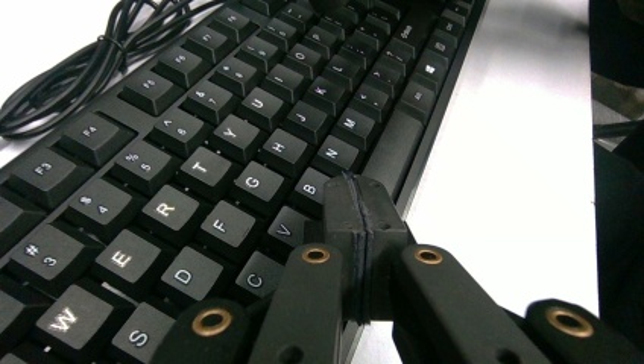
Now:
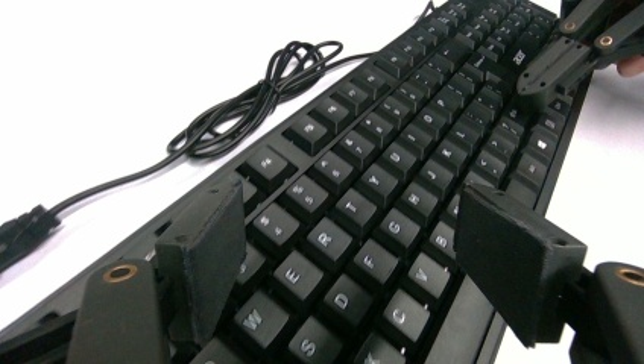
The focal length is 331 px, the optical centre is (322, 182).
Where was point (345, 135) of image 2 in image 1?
[198, 87]
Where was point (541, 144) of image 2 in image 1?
[429, 69]
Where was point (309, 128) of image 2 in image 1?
[149, 84]
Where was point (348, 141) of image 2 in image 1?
[199, 93]
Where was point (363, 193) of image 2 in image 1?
[217, 149]
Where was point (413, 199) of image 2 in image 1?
[278, 147]
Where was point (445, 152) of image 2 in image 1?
[319, 90]
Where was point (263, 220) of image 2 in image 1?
[83, 200]
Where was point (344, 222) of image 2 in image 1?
[192, 185]
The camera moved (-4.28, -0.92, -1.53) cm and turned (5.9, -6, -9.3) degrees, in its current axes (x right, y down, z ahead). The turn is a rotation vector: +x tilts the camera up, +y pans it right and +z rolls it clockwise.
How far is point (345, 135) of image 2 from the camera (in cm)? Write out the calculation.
Match in image 1: (198, 87)
Lens distortion: small
With the camera's turn undone = (198, 87) rotated by (-5.9, 6, 9.3) degrees = (252, 110)
Shift in x = 252 − 345 = -93 px
Pixels from centre = 252 − 322 = -70 px
Depth = (focal length × move right − pixels from centre × move ahead) ÷ shift = (331 × (-4.28) − (-70) × (-1.53)) ÷ (-93) = (-1416.68 − 107.1) ÷ (-93) = -1523.78 ÷ (-93) = 16.4 cm
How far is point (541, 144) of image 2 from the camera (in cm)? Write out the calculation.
Match in image 1: (429, 69)
Lens distortion: small
With the camera's turn undone = (429, 69) rotated by (-5.9, 6, 9.3) degrees = (480, 123)
Shift in x = 480 − 541 = -61 px
Pixels from centre = 480 − 322 = 158 px
Depth = (focal length × move right − pixels from centre × move ahead) ÷ shift = (331 × (-4.28) − 158 × (-1.53)) ÷ (-61) = (-1416.68 − (-241.74)) ÷ (-61) = -1174.94 ÷ (-61) = 19.3 cm
